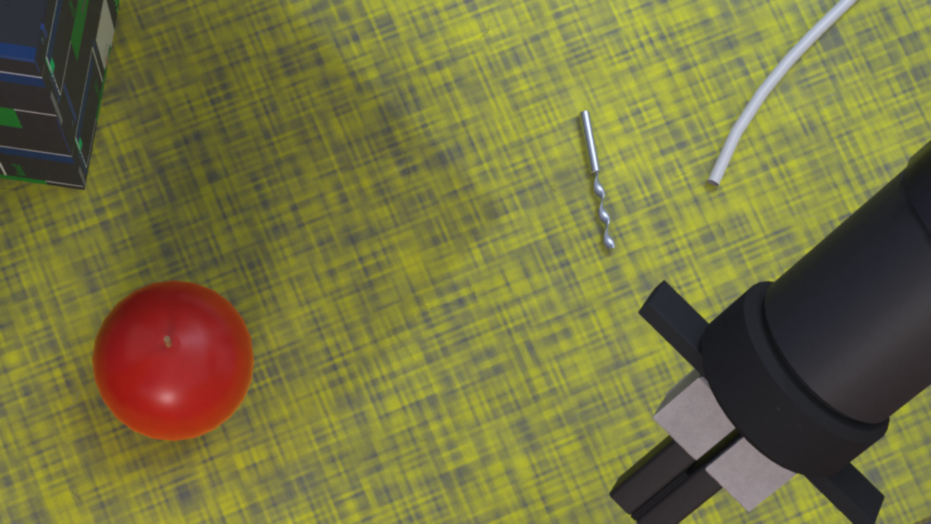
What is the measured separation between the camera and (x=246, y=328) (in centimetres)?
82.9

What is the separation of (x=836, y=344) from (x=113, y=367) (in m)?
0.314

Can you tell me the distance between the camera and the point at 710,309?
882mm

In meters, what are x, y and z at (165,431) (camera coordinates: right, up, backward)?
(-0.121, -0.068, -0.811)

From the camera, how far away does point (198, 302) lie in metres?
0.811

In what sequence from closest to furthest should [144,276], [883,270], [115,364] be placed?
1. [883,270]
2. [115,364]
3. [144,276]

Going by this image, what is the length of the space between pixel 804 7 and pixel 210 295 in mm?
307

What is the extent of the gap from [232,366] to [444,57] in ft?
0.603

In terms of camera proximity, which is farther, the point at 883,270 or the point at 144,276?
the point at 144,276

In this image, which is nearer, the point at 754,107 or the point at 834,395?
the point at 834,395

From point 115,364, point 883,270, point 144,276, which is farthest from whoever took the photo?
point 144,276

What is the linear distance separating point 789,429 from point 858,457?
24.9cm

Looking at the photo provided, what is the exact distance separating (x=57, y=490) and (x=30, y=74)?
0.196 meters

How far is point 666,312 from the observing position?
0.662m

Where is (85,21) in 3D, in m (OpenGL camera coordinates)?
(-0.153, 0.097, -0.813)

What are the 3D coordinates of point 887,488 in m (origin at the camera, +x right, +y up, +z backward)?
(0.182, -0.098, -0.868)

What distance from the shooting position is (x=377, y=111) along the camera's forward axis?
2.933 ft

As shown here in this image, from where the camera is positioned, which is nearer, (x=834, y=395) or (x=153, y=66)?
(x=834, y=395)

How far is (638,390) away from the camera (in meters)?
0.871

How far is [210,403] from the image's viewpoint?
2.646ft

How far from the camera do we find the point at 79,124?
32.90 inches

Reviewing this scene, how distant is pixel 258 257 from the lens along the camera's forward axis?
0.873 metres

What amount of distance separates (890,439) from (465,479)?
0.186m
